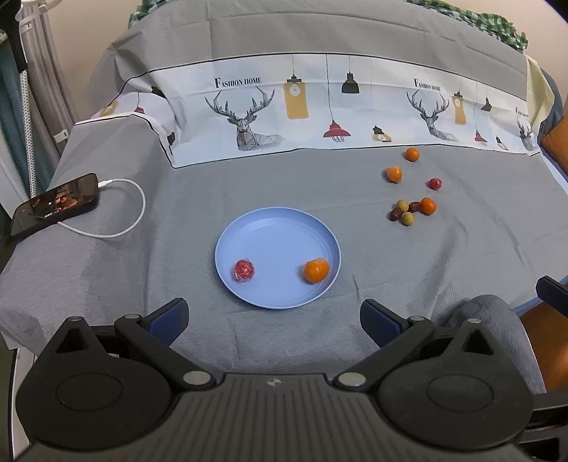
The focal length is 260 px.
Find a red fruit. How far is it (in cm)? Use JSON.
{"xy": [244, 270], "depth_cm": 39.3}
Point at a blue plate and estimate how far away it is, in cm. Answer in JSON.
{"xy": [270, 235], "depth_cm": 46.1}
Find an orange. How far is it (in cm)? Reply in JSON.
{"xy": [315, 269], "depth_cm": 39.0}
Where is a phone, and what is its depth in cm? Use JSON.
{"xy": [53, 203], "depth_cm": 27.8}
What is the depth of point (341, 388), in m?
0.057
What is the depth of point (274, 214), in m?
0.478
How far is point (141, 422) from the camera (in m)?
0.040
